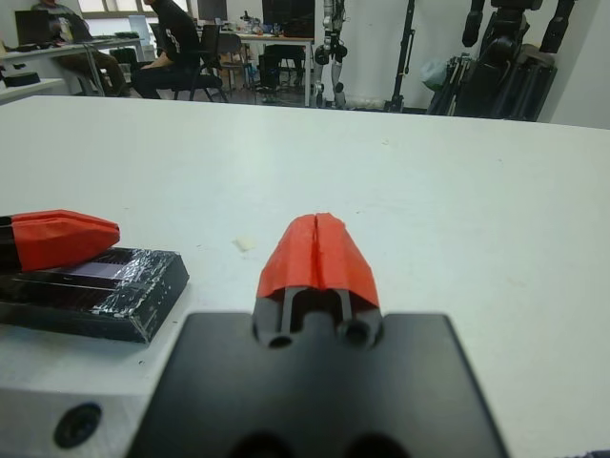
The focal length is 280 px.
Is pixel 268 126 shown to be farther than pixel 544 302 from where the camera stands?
Yes

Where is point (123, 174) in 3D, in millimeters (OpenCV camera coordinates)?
(-230, -88, 342)

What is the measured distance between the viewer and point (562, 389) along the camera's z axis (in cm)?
15.1

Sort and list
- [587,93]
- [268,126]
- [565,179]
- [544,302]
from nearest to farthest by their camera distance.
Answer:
[544,302] < [565,179] < [268,126] < [587,93]

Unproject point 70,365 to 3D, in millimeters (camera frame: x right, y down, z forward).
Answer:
(-132, 64, 151)

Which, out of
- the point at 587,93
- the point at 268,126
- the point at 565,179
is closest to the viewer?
the point at 565,179

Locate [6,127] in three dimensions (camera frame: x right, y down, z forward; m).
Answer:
(-0.541, -0.210, 0.478)

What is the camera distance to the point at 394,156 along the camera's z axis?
0.408 meters

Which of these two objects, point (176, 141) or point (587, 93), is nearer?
point (176, 141)

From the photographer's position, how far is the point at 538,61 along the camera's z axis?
1.882 m

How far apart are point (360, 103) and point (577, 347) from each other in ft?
10.439

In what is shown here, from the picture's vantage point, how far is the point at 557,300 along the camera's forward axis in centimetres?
20.2

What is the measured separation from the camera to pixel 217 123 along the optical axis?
508 millimetres

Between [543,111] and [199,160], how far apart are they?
2533 millimetres

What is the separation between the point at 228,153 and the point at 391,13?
2.964m

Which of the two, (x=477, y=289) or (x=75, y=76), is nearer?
(x=477, y=289)

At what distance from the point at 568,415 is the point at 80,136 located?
2.085ft

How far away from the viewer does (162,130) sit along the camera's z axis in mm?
470

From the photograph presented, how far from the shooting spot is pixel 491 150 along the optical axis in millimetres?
437

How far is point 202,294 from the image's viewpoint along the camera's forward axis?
0.197 meters

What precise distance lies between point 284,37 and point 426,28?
1.292 metres

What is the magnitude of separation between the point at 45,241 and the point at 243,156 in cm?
27.2

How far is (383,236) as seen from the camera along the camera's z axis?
257 mm
